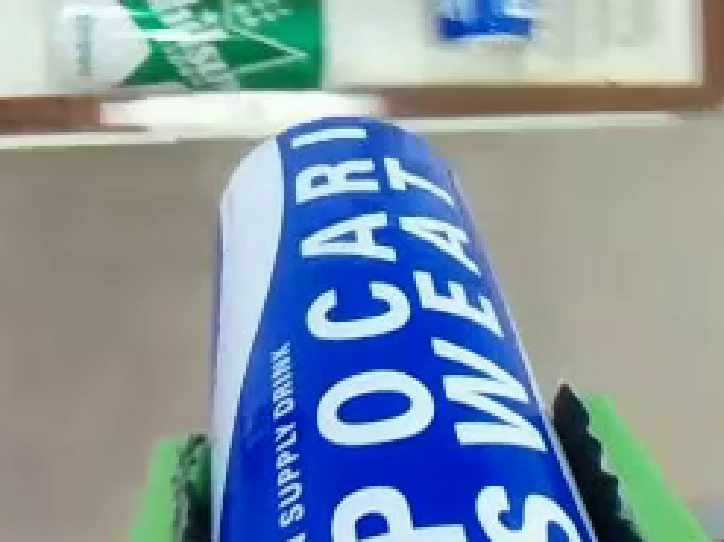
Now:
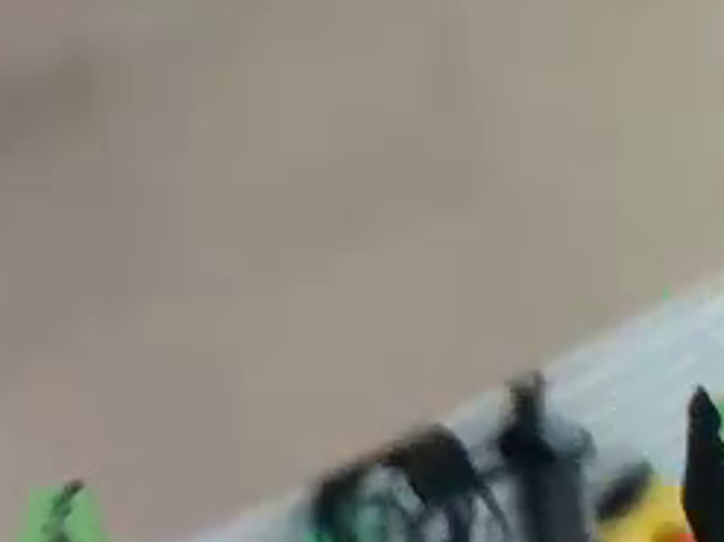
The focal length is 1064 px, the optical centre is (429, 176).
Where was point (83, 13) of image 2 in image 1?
[204, 210]
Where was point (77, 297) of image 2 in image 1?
[133, 462]
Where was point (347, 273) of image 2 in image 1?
hidden
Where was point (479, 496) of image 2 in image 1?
out of view
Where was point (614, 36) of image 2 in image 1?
[686, 345]
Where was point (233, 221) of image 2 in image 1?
hidden
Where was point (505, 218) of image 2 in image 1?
hidden
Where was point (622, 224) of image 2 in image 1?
hidden
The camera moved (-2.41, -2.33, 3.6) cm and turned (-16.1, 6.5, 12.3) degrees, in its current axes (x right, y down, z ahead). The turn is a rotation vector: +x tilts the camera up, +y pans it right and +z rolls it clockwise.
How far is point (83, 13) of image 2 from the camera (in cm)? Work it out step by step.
In image 1: (204, 210)
Lens distortion: too large to triangulate
Estimated depth: about 48.3 cm
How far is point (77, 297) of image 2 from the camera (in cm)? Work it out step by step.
In image 1: (133, 462)
Lens distortion: too large to triangulate
Estimated depth: about 50.9 cm
